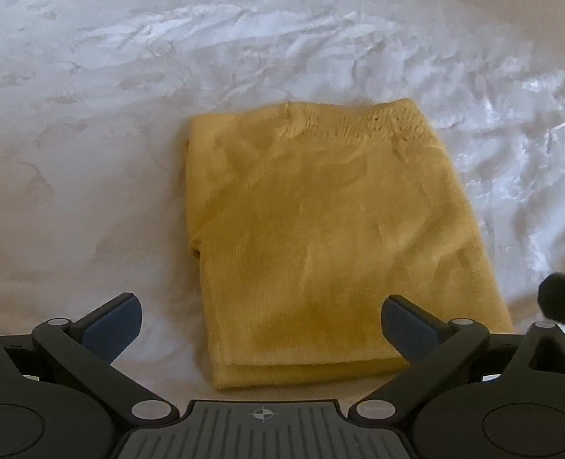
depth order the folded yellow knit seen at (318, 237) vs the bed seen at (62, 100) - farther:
bed
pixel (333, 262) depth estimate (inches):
8.8
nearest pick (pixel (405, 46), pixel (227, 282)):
pixel (227, 282)
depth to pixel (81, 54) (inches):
17.7
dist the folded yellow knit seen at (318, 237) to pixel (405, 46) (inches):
15.5
